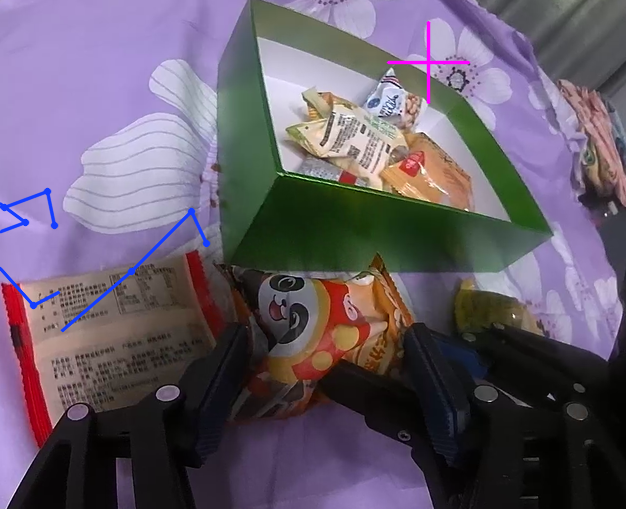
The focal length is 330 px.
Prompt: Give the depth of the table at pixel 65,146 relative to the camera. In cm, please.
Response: 13.5

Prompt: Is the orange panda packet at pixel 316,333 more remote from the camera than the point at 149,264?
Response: nope

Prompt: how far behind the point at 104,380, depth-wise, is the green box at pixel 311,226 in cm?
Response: 4.6

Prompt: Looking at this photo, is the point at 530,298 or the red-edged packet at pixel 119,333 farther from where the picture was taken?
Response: point at 530,298

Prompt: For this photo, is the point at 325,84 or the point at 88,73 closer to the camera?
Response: point at 88,73

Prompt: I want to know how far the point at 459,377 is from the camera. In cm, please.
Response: 8.3

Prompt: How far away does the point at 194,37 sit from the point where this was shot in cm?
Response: 22.9

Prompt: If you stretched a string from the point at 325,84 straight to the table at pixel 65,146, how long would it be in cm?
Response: 23.7

